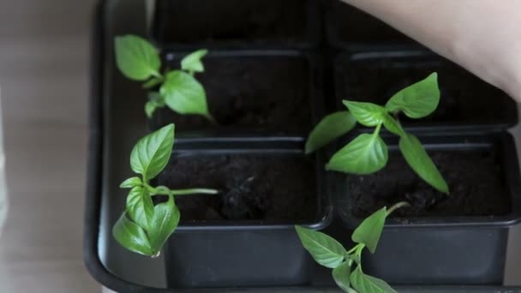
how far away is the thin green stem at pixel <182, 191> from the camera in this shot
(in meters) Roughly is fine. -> I'd estimate 0.52 meters.
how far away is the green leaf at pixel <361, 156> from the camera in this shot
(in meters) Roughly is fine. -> I'd estimate 0.51 meters.
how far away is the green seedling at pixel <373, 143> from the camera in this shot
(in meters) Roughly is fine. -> I'd estimate 0.50 meters.
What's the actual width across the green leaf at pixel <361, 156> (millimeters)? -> The green leaf at pixel <361, 156>: about 15 millimeters.
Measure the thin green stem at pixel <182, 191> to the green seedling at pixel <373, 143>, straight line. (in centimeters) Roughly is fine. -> About 8 centimeters apart.
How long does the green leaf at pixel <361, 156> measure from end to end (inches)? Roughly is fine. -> Somewhere around 1 inch.
